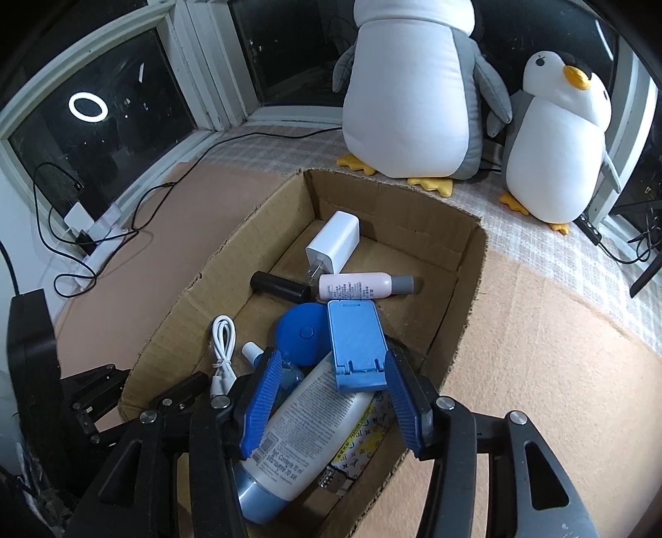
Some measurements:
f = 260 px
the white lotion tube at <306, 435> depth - 13.1 cm.
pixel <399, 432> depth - 12.7 cm.
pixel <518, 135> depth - 18.1 cm.
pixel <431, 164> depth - 24.1 cm.
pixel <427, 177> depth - 26.4 cm.
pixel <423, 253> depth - 21.1 cm.
